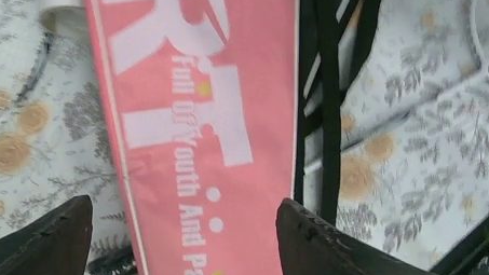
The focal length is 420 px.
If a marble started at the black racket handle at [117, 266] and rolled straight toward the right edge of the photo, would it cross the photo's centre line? Yes
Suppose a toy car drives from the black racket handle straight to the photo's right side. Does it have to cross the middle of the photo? Yes
